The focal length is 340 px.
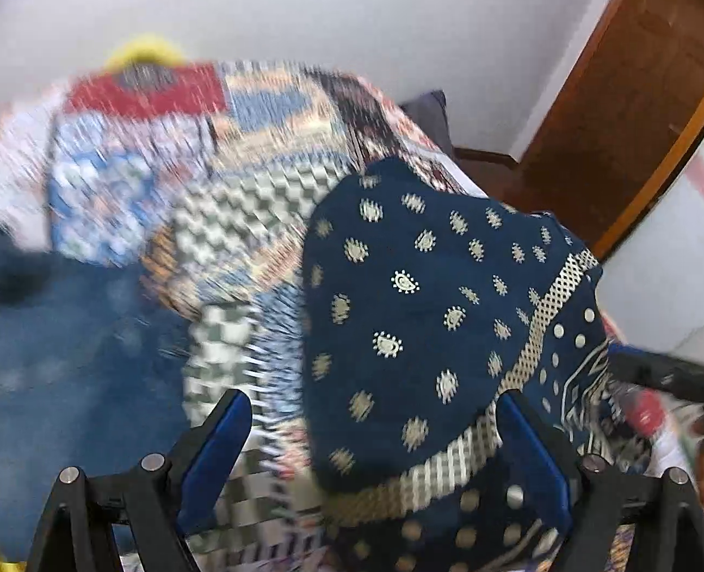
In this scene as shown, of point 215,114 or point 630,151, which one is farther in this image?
point 630,151

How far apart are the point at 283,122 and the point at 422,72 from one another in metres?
1.205

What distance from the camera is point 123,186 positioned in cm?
29.4

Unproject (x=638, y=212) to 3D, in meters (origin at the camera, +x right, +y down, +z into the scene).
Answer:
(0.980, -0.273, 0.818)

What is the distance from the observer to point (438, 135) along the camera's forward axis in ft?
4.310

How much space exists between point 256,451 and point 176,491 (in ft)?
0.391

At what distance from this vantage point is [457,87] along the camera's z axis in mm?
1372

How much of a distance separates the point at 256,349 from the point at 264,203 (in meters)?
0.154

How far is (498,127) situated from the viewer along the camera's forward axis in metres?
1.700

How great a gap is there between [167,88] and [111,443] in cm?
44.9

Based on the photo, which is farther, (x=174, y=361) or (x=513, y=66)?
(x=513, y=66)

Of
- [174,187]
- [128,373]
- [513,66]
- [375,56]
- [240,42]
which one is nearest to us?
[128,373]

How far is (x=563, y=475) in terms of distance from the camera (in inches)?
2.37

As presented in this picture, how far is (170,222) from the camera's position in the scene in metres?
0.280

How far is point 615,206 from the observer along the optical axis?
1.333m

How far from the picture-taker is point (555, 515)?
5.5 centimetres

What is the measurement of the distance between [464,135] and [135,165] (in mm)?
1784

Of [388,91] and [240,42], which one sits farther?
[388,91]

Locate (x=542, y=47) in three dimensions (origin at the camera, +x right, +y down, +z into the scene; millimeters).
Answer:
(982, -1307, 1227)

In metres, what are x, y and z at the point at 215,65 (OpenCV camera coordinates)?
(-0.234, -0.372, 0.439)

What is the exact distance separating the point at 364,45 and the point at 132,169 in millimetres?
1146

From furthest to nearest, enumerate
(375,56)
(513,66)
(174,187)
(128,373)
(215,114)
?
1. (513,66)
2. (375,56)
3. (215,114)
4. (174,187)
5. (128,373)

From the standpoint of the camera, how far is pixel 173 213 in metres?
0.285
